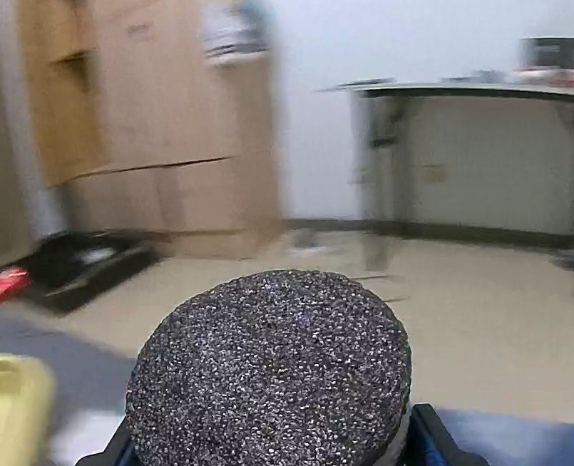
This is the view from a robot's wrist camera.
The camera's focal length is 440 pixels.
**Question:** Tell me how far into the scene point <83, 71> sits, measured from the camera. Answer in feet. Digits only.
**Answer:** 6.7

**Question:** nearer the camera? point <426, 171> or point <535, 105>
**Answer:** point <535, 105>

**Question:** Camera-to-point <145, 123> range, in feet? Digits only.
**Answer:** 6.0

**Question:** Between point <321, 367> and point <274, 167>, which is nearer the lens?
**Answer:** point <321, 367>

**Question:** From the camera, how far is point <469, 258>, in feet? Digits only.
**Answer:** 5.0

